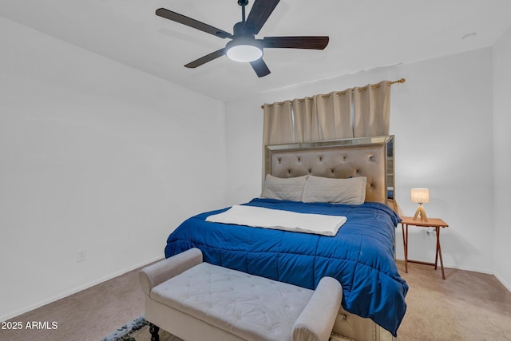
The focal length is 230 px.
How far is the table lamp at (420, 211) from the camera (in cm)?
248.8
